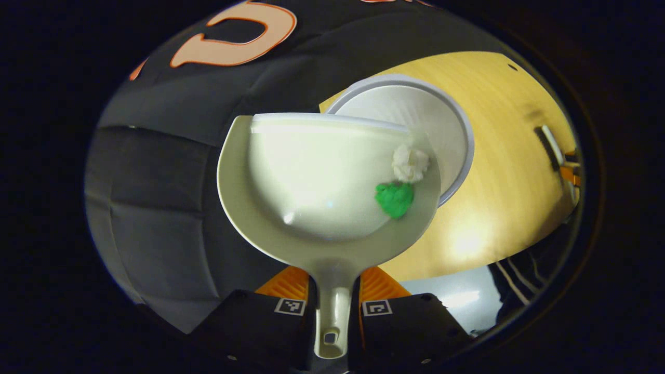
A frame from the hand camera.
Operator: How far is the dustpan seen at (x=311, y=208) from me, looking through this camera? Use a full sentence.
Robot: The camera depth at the dustpan seen at (x=311, y=208) is 0.161 metres.
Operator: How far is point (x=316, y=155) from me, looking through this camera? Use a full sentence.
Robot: The camera depth at point (x=316, y=155) is 0.160 metres.
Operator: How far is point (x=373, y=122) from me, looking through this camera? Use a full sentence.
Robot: The camera depth at point (x=373, y=122) is 0.154 metres.
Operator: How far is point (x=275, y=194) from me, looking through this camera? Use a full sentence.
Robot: The camera depth at point (x=275, y=194) is 0.159 metres.
